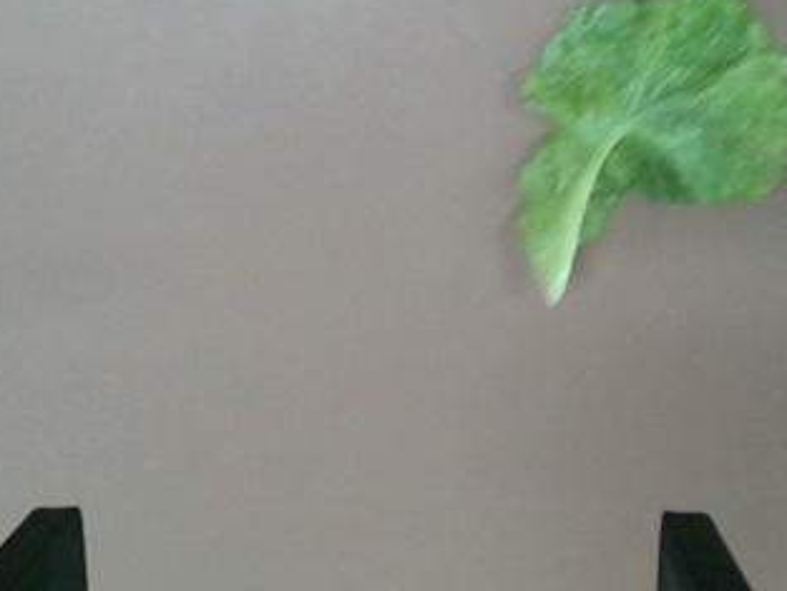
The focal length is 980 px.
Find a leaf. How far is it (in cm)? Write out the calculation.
Location: (667, 99)
Edge pixels: (521, 178), (773, 47)
Apparent size = sqrt((773 - 521)^2 + (178 - 47)^2) = 284 px
Physical size ≈ 13.8 cm
Depth = focal length * physical size / apparent size = 980 * 13.8 / 284 = 47.6 cm
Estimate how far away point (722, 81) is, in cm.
46.9
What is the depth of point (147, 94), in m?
0.52
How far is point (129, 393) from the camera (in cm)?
56.4
